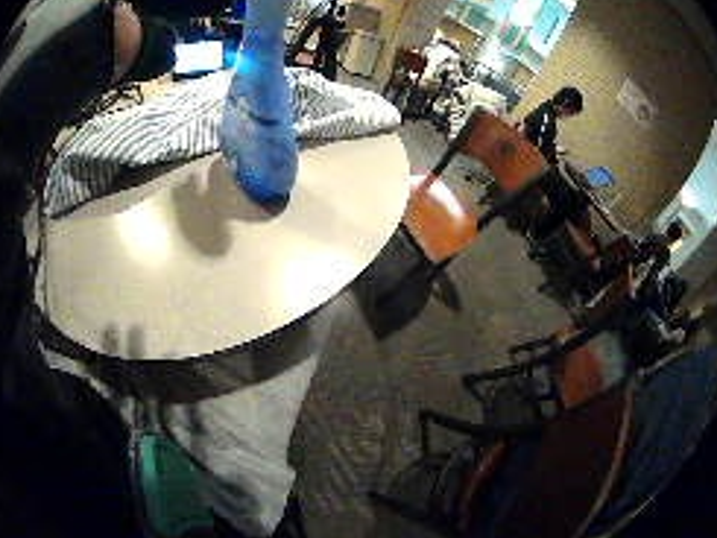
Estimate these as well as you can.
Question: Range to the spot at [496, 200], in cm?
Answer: 184.4 cm

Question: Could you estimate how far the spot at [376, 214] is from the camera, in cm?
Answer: 25.7 cm

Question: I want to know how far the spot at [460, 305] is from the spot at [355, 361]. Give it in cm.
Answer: 67.7 cm

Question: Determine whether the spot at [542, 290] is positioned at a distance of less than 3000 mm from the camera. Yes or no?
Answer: Yes

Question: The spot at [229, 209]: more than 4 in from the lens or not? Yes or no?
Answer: Yes

